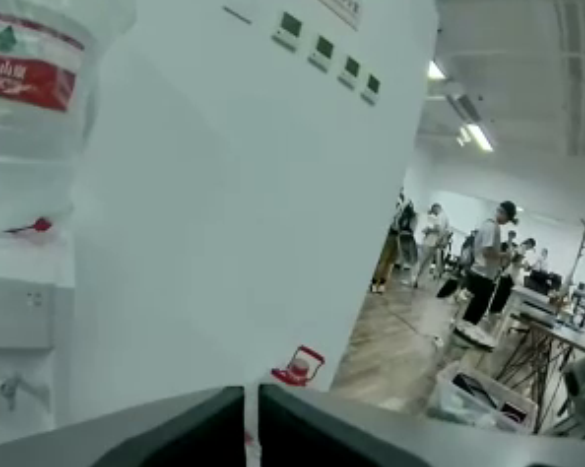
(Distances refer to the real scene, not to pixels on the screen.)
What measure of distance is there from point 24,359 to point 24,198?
0.745 feet

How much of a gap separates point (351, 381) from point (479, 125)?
4046 millimetres

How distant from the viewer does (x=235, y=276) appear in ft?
2.66

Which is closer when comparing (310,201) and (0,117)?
(0,117)

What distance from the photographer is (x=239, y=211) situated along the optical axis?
761 millimetres

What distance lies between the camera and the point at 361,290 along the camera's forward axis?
4.202 feet

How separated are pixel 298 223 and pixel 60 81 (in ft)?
2.34

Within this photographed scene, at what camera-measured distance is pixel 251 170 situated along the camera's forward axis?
0.75 metres

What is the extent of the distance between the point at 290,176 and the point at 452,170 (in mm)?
5065

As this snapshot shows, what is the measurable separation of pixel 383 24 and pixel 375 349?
2165 mm

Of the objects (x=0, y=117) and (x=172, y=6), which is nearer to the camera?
(x=0, y=117)

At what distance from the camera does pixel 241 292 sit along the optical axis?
0.84 metres

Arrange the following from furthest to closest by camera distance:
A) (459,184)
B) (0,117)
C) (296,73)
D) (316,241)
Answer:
(459,184) → (316,241) → (296,73) → (0,117)

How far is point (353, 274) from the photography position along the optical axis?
1.20 meters

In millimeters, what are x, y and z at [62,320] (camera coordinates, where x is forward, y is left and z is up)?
(312, 301, -113)

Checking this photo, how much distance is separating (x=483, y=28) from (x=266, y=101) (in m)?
3.39

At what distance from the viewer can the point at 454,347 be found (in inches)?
89.47

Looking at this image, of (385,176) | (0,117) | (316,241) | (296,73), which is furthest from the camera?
(385,176)

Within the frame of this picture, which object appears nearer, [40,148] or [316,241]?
[40,148]

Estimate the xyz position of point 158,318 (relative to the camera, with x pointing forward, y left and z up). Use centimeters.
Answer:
(68.7, 33.8, -21.5)

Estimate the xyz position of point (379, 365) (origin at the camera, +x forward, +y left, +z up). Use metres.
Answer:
(2.043, -0.650, -0.954)

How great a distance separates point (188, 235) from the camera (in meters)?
0.68

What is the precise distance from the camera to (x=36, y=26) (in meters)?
0.23
